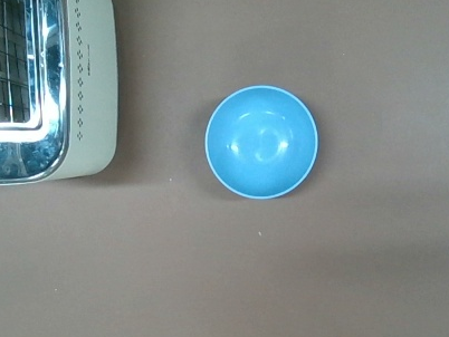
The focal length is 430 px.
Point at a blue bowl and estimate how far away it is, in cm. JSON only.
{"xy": [261, 134], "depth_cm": 55.5}
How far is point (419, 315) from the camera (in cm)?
59.6
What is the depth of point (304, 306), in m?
0.60
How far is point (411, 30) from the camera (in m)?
0.55
